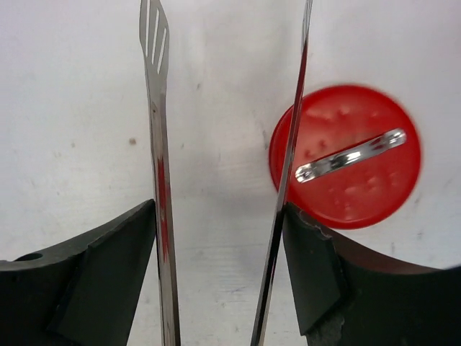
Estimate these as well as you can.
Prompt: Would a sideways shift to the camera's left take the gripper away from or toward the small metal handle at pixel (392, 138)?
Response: Away from.

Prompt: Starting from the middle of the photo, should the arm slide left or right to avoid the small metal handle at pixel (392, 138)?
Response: Left.

